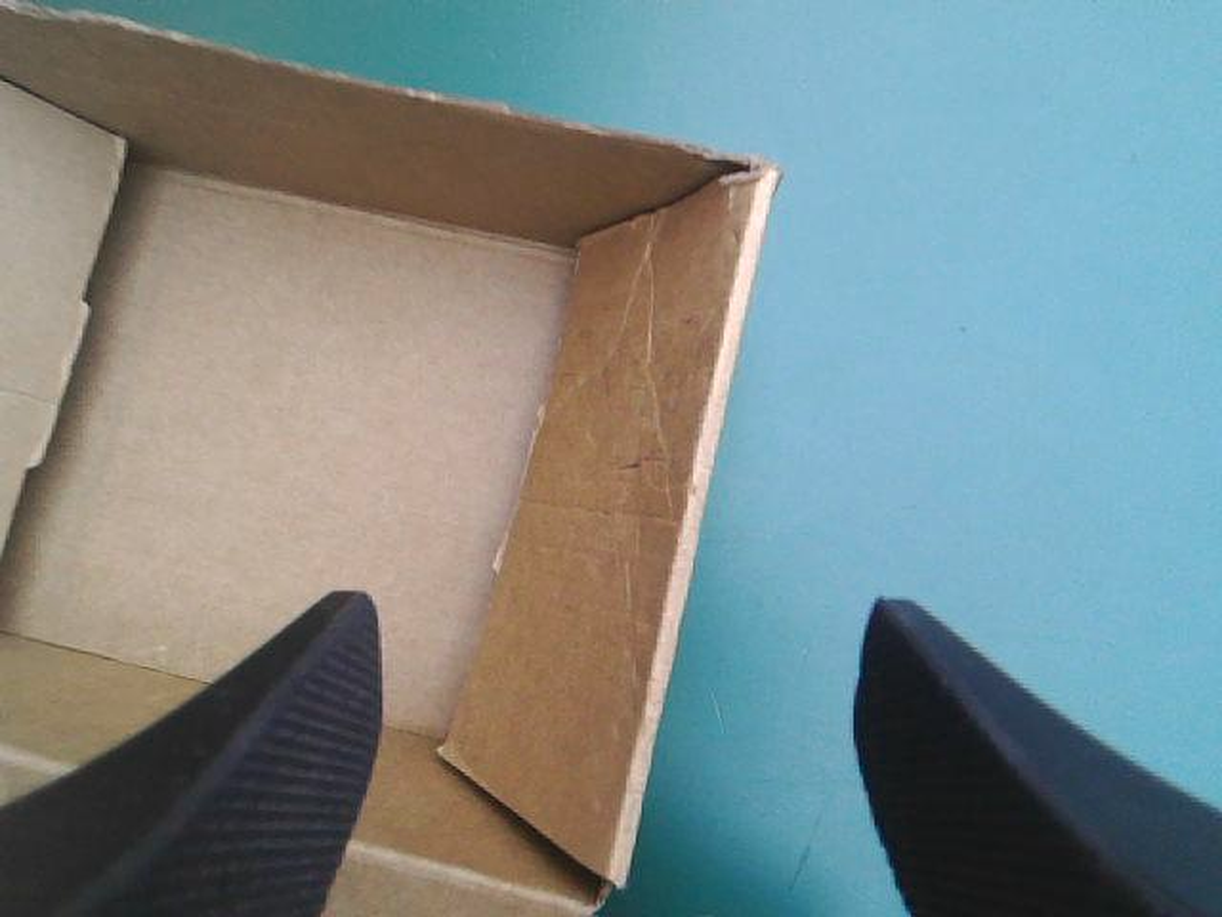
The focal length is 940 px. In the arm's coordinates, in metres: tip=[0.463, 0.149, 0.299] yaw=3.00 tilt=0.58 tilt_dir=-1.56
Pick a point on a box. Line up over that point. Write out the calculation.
Box: pixel (340, 333)
Going straight down, the gripper lands at: (663, 634)
Error right in the image ≈ -0.117 m
Error up in the image ≈ 0.102 m
Image right, in the arm's axes = (cos(yaw), sin(yaw)) = (cos(3.00), sin(3.00)) = (-0.990, 0.141)
Image up, in the arm's axes = (-sin(yaw), cos(yaw)) = (-0.141, -0.990)
Move = error right × image right + error up × image up = -0.117 × (-0.990, 0.141) + 0.102 × (-0.141, -0.990) = (0.101, -0.117) m
Target = tip + move = (0.463, 0.149) + (0.101, -0.117) = (0.564, 0.032) m
Distance to move = √(0.101² + (-0.117)²) = 0.155 m
Lined up before moving (within 0.02 m)? 0.155 ≥ 0.02, so no
